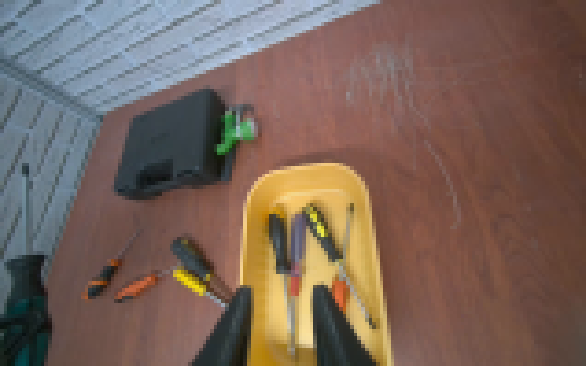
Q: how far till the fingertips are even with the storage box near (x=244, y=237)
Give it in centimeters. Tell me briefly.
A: Still 15.3 centimeters.
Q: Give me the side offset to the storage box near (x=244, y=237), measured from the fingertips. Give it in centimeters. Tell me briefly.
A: 5.4 centimeters left, more or less.
